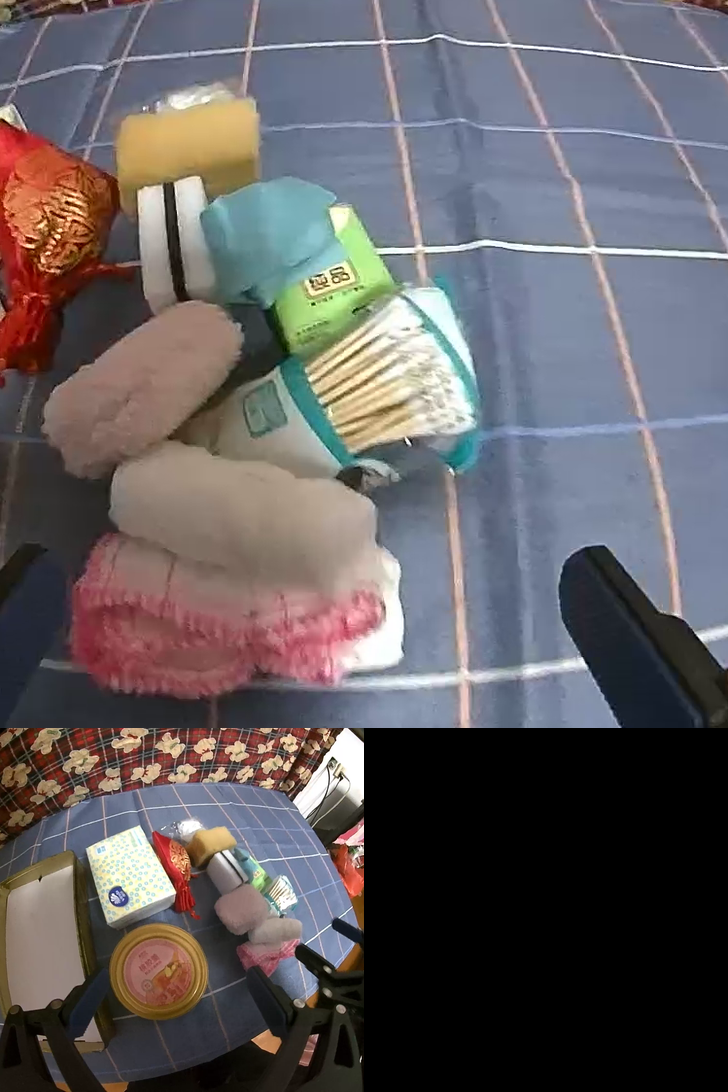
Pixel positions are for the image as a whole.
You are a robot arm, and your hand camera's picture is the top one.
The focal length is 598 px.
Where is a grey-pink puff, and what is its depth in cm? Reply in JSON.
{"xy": [141, 390], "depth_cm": 18.3}
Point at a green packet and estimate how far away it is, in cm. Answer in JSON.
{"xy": [330, 293], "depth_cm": 23.0}
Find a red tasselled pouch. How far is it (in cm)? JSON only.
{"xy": [47, 224], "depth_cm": 23.9}
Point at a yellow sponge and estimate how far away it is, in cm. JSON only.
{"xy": [190, 146], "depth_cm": 23.6}
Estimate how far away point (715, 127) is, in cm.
30.5
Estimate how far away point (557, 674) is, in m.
0.184
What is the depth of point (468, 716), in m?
0.181
